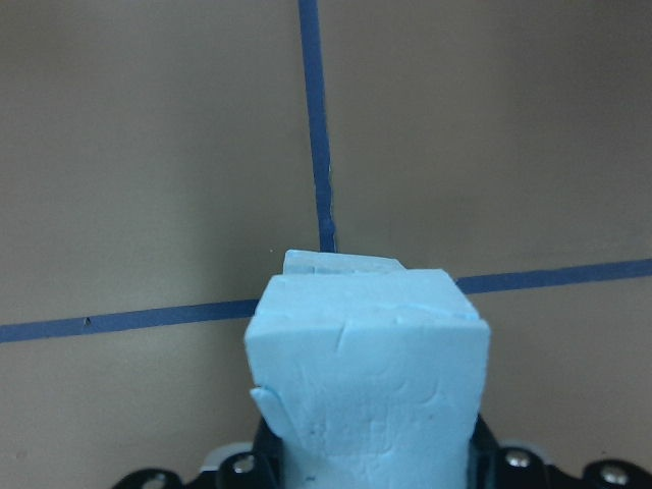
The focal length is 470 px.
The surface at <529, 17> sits 9.9 inches from the camera.
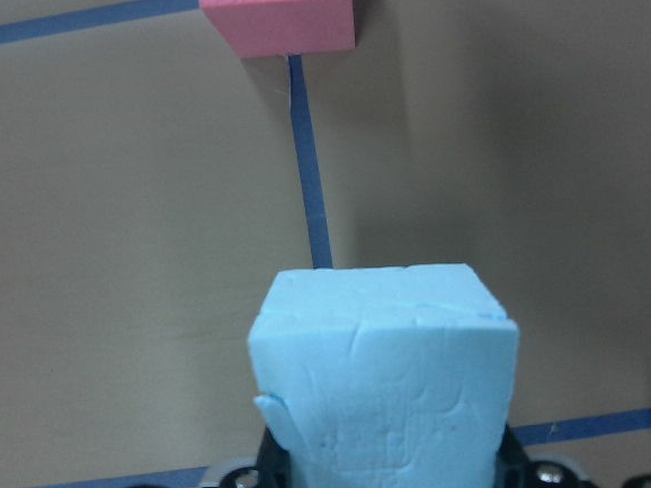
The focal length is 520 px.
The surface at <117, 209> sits 10.7 inches from the camera.
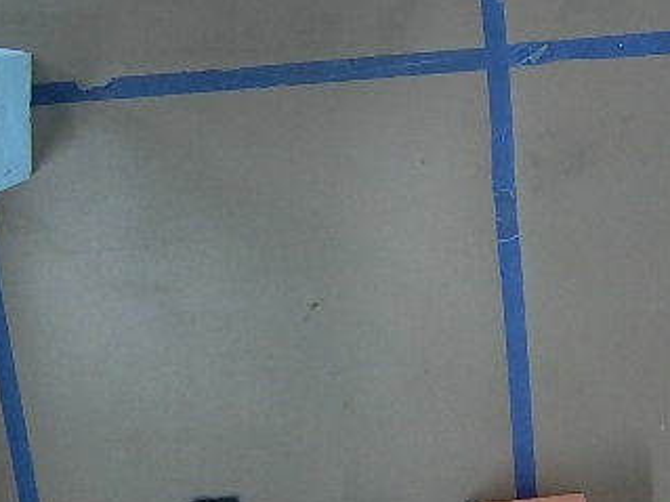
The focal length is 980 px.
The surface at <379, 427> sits 18.9 inches from the camera.
